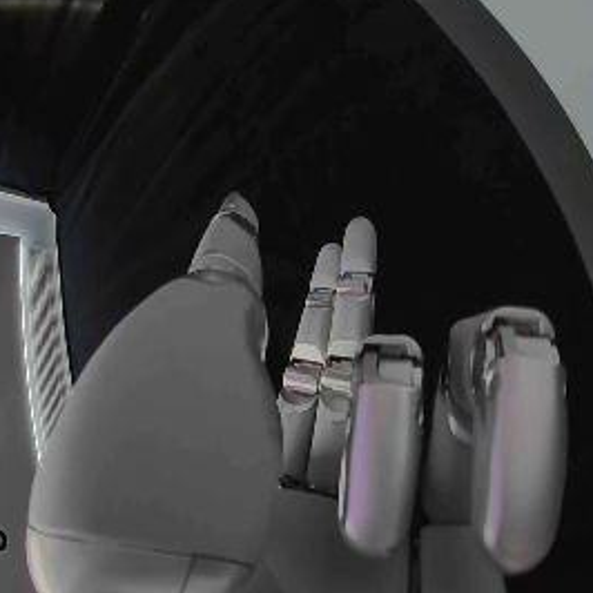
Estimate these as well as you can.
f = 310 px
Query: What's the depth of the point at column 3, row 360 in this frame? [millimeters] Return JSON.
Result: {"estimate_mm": 759}
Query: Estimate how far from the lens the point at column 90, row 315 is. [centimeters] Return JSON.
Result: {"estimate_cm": 79.9}
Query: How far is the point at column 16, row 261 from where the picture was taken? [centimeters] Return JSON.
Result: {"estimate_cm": 92.6}
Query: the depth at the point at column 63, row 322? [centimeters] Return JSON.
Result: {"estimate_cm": 92.5}
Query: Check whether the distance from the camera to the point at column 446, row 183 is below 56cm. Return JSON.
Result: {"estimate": true}
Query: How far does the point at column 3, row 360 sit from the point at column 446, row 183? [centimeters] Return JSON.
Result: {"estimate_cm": 134.1}
